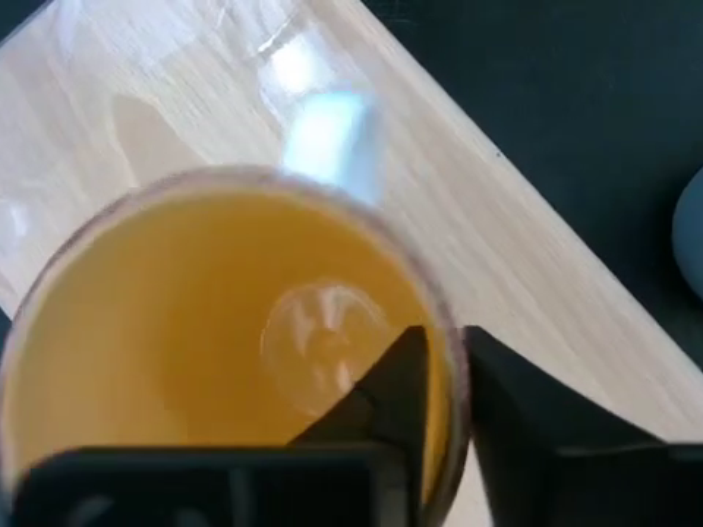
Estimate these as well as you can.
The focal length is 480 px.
The camera sees the white handle at (327, 135) at a depth of 19.7 cm.
Measured point to point, the spot at pixel (24, 397) and the white handle at (327, 135) are 13.8 cm apart.
In this image, the depth of the spot at pixel (667, 28) is roughly 22.1 cm.
Of the spot at pixel (53, 344) and the spot at pixel (372, 111), the one nearer the lens is the spot at pixel (53, 344).
The spot at pixel (81, 70) lies at roughly 21.6 cm from the camera.
The spot at pixel (15, 69) and the spot at pixel (24, 397) differ in depth, and the closer of them is the spot at pixel (24, 397).
